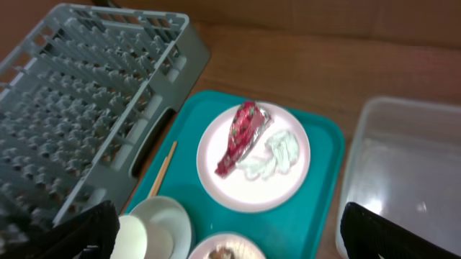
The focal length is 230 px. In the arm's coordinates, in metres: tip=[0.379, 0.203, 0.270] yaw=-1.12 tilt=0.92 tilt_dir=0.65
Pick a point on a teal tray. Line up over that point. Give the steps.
Teal tray: at (284, 229)
Where the gripper would land: (279, 236)
Gap right in the image ~ 0.009 m
Gap up in the image ~ 0.009 m
Image right, in the arm's axes = (cos(yaw), sin(yaw)) = (cos(-1.12), sin(-1.12)) = (0.436, -0.900)
Image up, in the arm's axes = (-sin(yaw), cos(yaw)) = (0.900, 0.436)
Move = gap right * image right + gap up * image up = 0.009 * (0.436, -0.900) + 0.009 * (0.900, 0.436) = (0.012, -0.004) m
Target = tip + move = (0.379, 0.203) + (0.012, -0.004) = (0.391, 0.199) m
Distance to move = sqrt(0.012**2 + (-0.004)**2) = 0.013 m
Lined up already (within 0.02 m)? 0.013 < 0.02, so yes
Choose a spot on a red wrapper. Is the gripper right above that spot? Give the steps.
Red wrapper: at (252, 119)
Where the gripper would land: (279, 236)
Gap right in the image ~ -0.025 m
Gap up in the image ~ 0.178 m
Image right, in the arm's axes = (cos(yaw), sin(yaw)) = (cos(-1.12), sin(-1.12)) = (0.436, -0.900)
Image up, in the arm's axes = (-sin(yaw), cos(yaw)) = (0.900, 0.436)
Move = gap right * image right + gap up * image up = -0.025 * (0.436, -0.900) + 0.178 * (0.900, 0.436) = (0.149, 0.100) m
Target = tip + move = (0.379, 0.203) + (0.149, 0.100) = (0.528, 0.303) m
Distance to move = sqrt(0.149**2 + 0.100**2) = 0.179 m
Lined up (within 0.02 m)? 0.179 >= 0.02, so no
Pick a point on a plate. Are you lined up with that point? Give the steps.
Plate: at (243, 195)
Where the gripper would land: (279, 236)
Gap right in the image ~ -0.048 m
Gap up in the image ~ 0.059 m
Image right, in the arm's axes = (cos(yaw), sin(yaw)) = (cos(-1.12), sin(-1.12)) = (0.436, -0.900)
Image up, in the arm's axes = (-sin(yaw), cos(yaw)) = (0.900, 0.436)
Move = gap right * image right + gap up * image up = -0.048 * (0.436, -0.900) + 0.059 * (0.900, 0.436) = (0.032, 0.069) m
Target = tip + move = (0.379, 0.203) + (0.032, 0.069) = (0.411, 0.272) m
Distance to move = sqrt(0.032**2 + 0.069**2) = 0.076 m
Lined up (within 0.02 m)? 0.076 >= 0.02, so no
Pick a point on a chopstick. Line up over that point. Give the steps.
Chopstick: at (157, 183)
Where the gripper would land: (279, 236)
Gap right in the image ~ -0.209 m
Gap up in the image ~ 0.088 m
Image right, in the arm's axes = (cos(yaw), sin(yaw)) = (cos(-1.12), sin(-1.12)) = (0.436, -0.900)
Image up, in the arm's axes = (-sin(yaw), cos(yaw)) = (0.900, 0.436)
Move = gap right * image right + gap up * image up = -0.209 * (0.436, -0.900) + 0.088 * (0.900, 0.436) = (-0.012, 0.226) m
Target = tip + move = (0.379, 0.203) + (-0.012, 0.226) = (0.367, 0.429) m
Distance to move = sqrt((-0.012)**2 + 0.226**2) = 0.226 m
Lined up already (within 0.02 m)? 0.226 >= 0.02, so no
